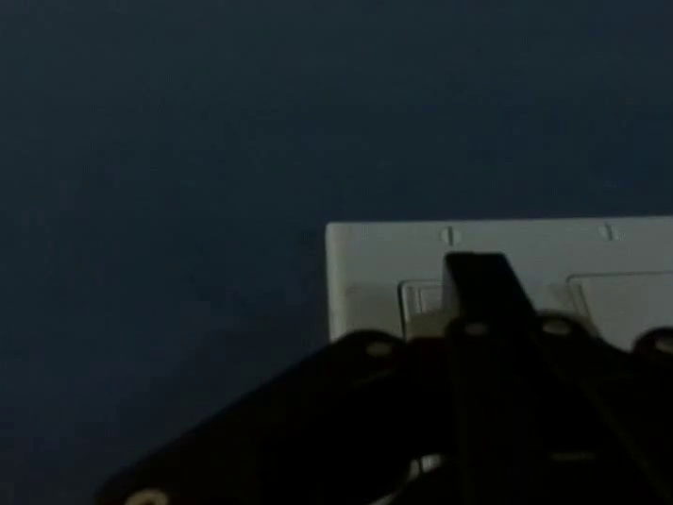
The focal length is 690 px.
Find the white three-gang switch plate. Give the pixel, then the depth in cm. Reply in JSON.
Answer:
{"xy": [640, 294], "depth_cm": 18.0}

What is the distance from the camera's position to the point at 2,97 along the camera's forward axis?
0.784 feet

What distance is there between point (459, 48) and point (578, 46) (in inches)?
1.78

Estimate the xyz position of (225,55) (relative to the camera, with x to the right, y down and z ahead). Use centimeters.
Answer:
(-4.1, -7.2, 25.2)

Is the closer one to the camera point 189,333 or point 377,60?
point 189,333

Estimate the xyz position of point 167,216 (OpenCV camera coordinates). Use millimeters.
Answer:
(-51, -11, 210)

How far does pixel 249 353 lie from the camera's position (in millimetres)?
186

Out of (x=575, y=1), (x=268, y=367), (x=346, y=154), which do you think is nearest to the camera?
(x=268, y=367)

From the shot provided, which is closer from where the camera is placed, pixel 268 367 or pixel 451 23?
pixel 268 367

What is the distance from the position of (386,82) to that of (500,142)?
0.047 meters

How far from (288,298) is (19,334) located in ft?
0.238

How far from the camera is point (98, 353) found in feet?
0.612

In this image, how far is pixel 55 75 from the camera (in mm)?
245

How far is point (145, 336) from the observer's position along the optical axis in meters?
0.189

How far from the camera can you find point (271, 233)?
20.6 centimetres

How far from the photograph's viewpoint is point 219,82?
24.3cm

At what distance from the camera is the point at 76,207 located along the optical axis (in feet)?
0.696
